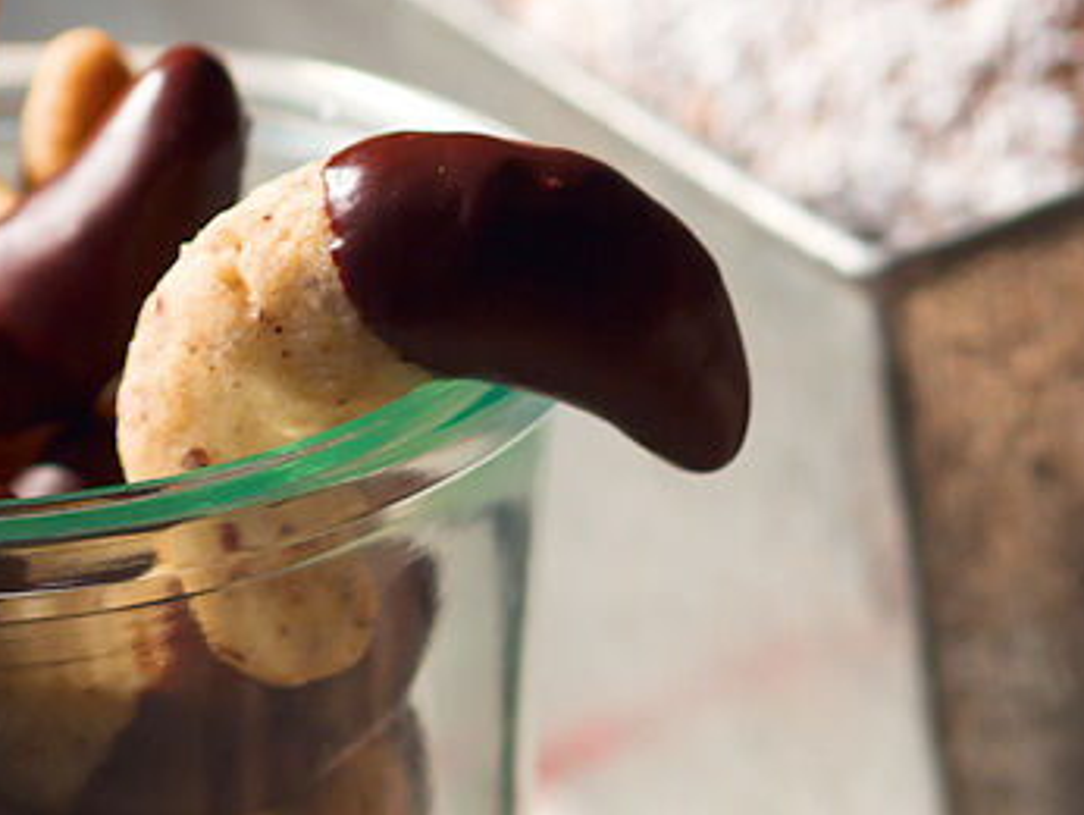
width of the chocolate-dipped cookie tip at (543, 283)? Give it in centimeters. Looks like 1.6 centimeters.
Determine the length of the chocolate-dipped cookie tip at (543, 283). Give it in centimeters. Looks like 3.2 centimeters.
